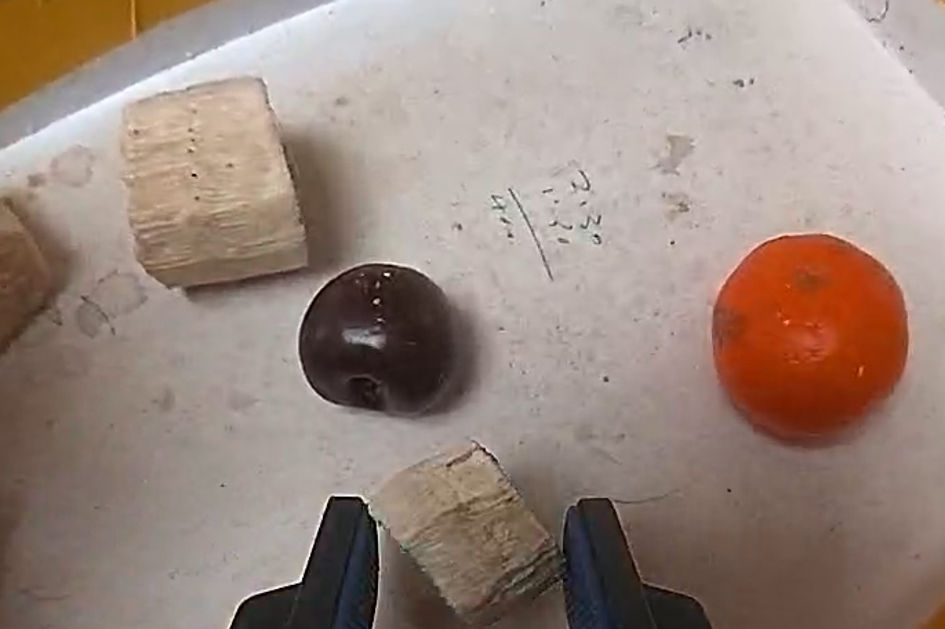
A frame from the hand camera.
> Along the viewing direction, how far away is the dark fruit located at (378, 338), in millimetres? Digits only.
137
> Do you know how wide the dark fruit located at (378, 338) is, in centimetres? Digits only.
2.6
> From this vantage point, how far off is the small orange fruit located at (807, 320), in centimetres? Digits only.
12.8
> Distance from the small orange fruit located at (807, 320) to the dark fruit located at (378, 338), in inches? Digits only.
2.7
